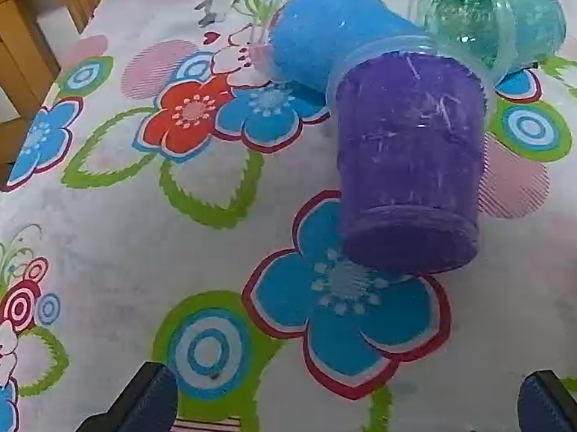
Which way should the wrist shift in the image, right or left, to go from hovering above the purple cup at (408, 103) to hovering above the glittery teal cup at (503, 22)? right
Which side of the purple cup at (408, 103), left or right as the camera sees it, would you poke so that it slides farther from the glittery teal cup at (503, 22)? right
